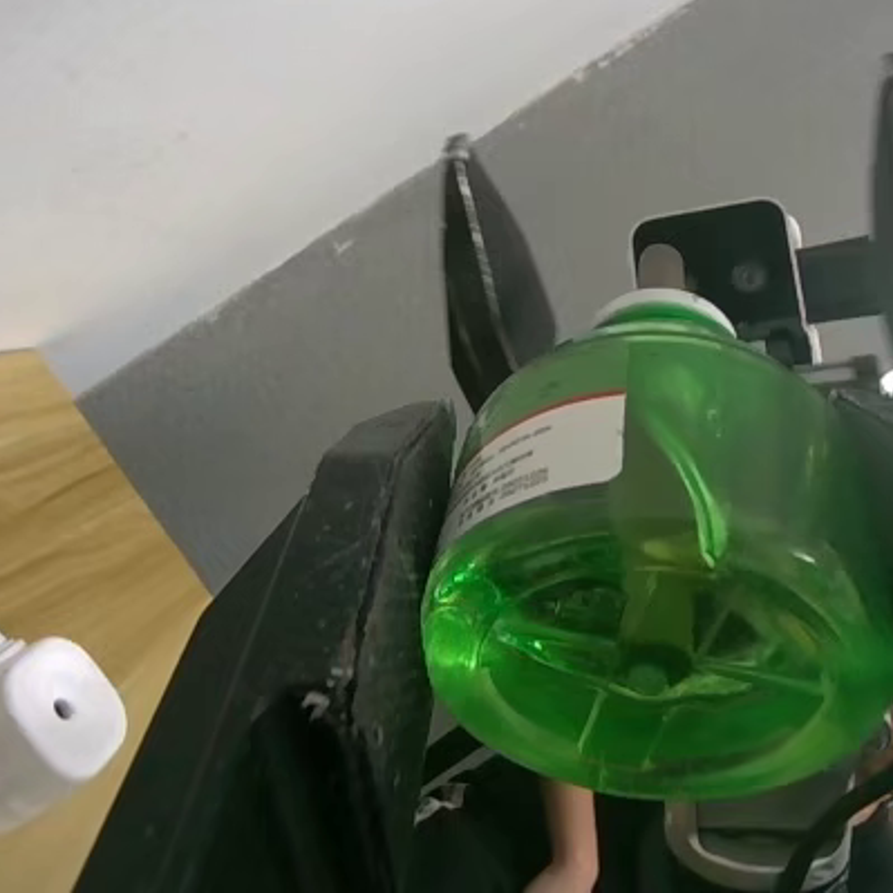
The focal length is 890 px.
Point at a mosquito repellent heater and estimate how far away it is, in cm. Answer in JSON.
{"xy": [14, 726], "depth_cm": 32.4}
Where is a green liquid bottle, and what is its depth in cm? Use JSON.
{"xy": [645, 576], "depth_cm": 7.3}
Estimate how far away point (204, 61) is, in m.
0.388
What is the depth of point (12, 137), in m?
0.353
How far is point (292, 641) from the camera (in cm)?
6.2
